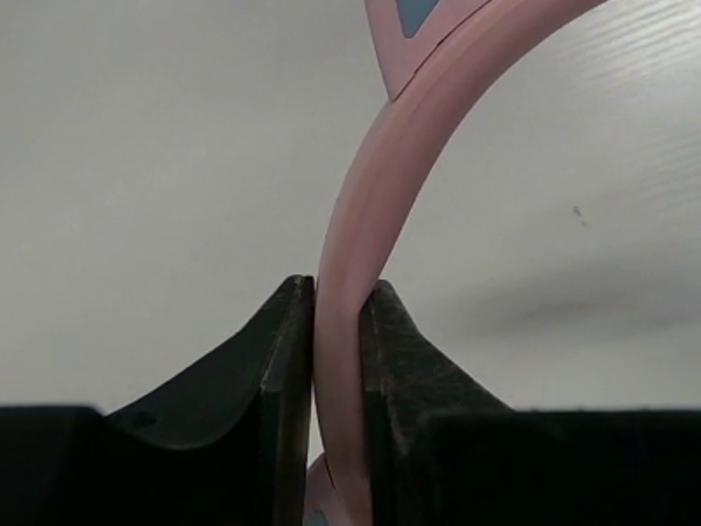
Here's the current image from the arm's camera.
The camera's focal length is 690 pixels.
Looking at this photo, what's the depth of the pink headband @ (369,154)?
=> The depth is 0.118 m.
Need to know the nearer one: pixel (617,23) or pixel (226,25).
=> Pixel (617,23) is in front.
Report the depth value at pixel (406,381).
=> Roughly 0.090 m.
